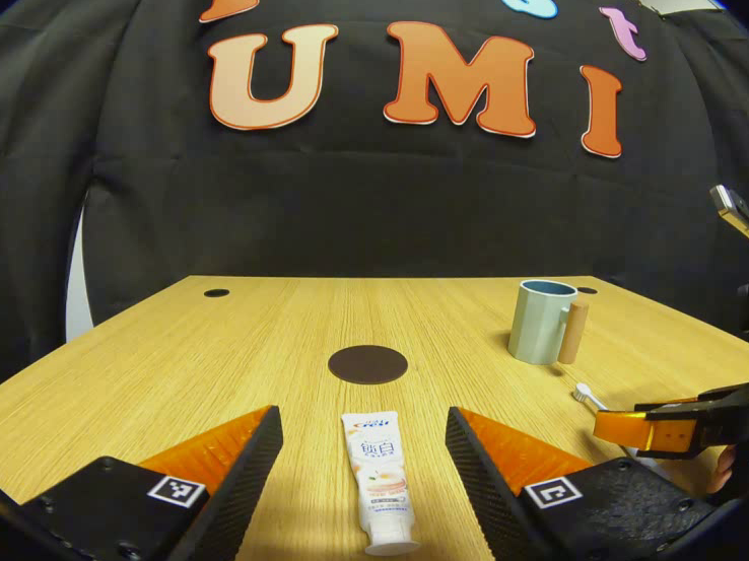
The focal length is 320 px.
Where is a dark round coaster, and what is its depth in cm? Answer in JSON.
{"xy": [366, 364], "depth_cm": 39.3}
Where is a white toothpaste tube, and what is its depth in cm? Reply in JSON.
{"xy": [379, 481], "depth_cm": 19.3}
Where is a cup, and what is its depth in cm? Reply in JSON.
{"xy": [542, 320], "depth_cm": 36.6}
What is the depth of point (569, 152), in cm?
69.6
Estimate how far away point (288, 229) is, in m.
0.742
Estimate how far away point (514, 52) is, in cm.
58.8
